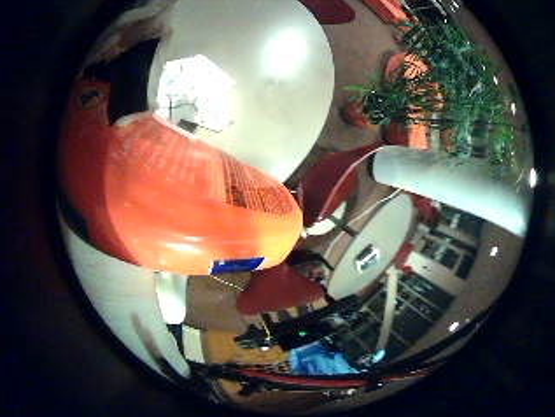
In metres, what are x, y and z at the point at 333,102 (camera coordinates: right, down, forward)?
(0.582, -1.098, 1.012)

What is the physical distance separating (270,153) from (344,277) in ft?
2.833

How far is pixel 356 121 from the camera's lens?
947 millimetres

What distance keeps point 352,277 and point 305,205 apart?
0.703 meters

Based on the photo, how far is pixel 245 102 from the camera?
0.848ft

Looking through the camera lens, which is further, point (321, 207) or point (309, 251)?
point (309, 251)

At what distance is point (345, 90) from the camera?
967mm

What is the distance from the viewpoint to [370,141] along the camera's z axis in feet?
4.337

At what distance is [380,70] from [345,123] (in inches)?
54.41

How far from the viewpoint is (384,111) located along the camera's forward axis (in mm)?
605

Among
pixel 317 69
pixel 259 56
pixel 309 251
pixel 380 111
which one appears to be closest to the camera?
pixel 259 56

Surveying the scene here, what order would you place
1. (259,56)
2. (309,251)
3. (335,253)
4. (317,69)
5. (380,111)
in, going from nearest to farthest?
(259,56) → (317,69) → (380,111) → (309,251) → (335,253)

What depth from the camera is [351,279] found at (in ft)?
2.697

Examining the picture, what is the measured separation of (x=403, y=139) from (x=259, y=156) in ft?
7.288

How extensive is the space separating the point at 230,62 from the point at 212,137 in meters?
0.213

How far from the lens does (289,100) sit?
0.277m

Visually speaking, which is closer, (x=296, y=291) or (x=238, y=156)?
(x=238, y=156)

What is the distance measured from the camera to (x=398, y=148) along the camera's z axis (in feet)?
3.451

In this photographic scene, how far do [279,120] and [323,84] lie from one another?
0.635ft

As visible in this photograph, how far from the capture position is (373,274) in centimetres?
99.9

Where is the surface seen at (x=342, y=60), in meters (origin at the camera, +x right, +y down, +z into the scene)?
(0.734, -1.703, 0.777)

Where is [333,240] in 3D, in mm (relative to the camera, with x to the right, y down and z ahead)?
(830, 524, 1923)

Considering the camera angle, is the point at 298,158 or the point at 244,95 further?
the point at 298,158
